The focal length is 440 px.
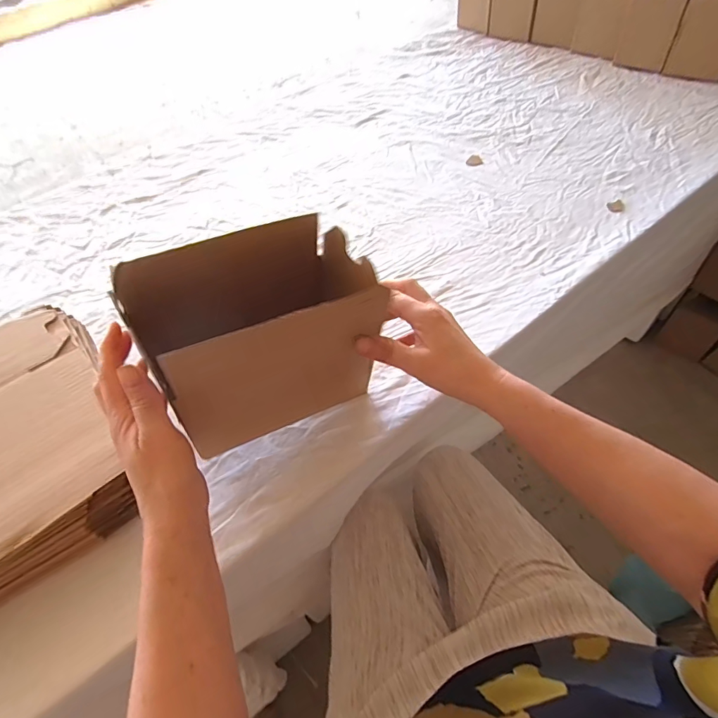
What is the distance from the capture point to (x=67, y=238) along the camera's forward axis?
751 millimetres

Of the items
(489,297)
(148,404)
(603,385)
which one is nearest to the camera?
(148,404)

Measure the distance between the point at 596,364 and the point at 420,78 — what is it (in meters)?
0.958

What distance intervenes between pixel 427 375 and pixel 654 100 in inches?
37.17

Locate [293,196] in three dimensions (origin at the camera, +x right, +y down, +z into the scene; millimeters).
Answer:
(-117, -292, 782)

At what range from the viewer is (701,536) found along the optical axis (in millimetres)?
310

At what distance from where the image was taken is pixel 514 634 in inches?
18.67

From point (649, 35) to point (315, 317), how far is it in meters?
1.104

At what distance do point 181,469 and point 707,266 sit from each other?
1.345 metres

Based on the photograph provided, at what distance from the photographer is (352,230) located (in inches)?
27.61

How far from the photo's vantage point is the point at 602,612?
18.52 inches

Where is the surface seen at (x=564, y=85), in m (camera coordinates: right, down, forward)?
(0.460, -0.611, 0.975)

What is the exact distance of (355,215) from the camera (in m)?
0.730

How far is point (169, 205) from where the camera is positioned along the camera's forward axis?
2.603 ft

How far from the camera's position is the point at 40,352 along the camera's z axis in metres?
0.496

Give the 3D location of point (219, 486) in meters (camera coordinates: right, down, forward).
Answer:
(-0.142, 0.130, 0.446)

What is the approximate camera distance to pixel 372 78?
105.9 cm

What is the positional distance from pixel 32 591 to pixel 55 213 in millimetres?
681

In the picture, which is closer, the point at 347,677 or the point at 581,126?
the point at 347,677

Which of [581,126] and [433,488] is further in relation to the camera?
[581,126]

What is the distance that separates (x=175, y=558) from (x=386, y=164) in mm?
748

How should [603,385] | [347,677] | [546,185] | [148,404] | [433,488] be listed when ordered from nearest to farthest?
[148,404] → [347,677] → [433,488] → [546,185] → [603,385]

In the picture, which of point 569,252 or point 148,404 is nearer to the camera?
point 148,404
